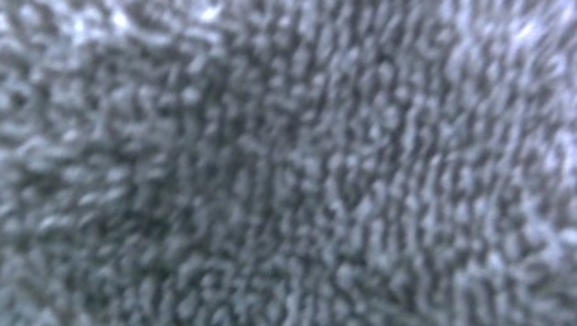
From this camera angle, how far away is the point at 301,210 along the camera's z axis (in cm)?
6.0

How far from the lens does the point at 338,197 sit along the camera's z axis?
6.0 cm

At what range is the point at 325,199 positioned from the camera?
0.060 meters

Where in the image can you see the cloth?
[253, 150]

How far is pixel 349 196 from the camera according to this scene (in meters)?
0.060
